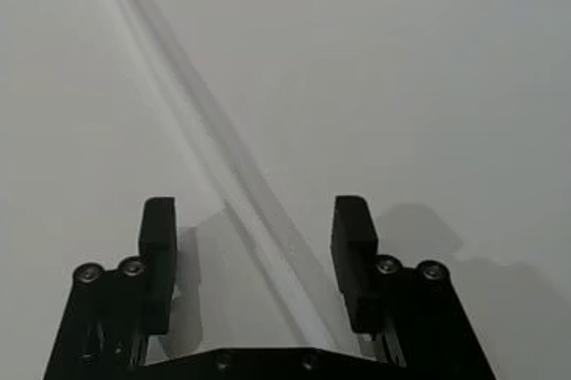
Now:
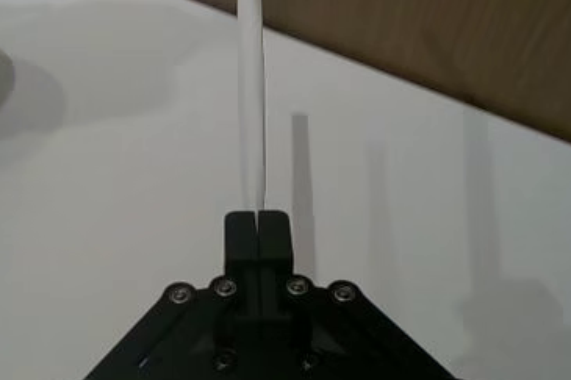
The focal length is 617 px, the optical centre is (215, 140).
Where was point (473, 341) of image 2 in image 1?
[494, 197]
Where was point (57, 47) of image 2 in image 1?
out of view
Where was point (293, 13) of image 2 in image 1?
out of view
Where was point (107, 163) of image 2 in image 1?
out of view
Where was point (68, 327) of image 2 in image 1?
out of view
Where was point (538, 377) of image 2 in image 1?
out of view
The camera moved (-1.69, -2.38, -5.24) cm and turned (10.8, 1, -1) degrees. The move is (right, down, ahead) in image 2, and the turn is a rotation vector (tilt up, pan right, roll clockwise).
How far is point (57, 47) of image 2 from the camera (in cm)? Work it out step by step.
In image 1: out of view, so can't triangulate
Depth by eye ~ 35.9 cm
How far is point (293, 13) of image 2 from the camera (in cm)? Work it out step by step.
In image 1: out of view, so can't triangulate
Depth by eye ~ 36.1 cm
